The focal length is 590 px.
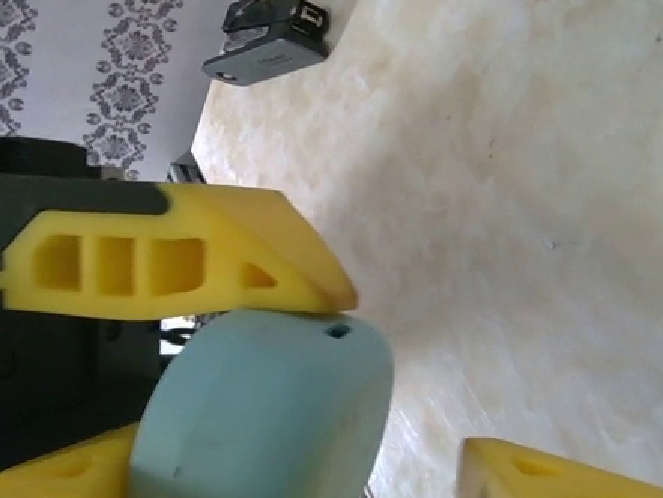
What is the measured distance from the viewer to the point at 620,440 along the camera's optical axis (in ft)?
0.707

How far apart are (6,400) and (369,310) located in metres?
0.236

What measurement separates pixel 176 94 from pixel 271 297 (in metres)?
0.598

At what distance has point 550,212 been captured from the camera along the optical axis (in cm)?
24.8

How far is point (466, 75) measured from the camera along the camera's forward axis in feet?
0.969

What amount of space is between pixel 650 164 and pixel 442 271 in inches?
4.31

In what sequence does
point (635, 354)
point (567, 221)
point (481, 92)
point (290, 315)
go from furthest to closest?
point (481, 92), point (567, 221), point (635, 354), point (290, 315)

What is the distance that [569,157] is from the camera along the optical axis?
0.243 meters

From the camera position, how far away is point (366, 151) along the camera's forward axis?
362 millimetres

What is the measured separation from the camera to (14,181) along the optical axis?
0.107 meters

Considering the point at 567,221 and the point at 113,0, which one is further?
the point at 113,0

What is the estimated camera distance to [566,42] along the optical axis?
248 mm

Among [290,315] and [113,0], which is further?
[113,0]

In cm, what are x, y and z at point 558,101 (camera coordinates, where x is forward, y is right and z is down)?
(25.0, 9.4, -6.1)

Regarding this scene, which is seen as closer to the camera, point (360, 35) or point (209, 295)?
point (209, 295)

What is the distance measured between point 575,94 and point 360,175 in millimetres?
148

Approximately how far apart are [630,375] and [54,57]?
0.578 meters

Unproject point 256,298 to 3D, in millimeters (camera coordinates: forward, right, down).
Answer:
(101, -13, 8)

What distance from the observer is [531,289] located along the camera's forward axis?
0.253 metres

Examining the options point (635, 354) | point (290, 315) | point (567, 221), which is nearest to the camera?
point (290, 315)

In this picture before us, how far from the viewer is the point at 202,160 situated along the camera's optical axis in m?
0.602

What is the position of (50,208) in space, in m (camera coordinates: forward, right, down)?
(0.106, -0.052, -0.007)

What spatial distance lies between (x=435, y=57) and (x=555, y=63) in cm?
7.9
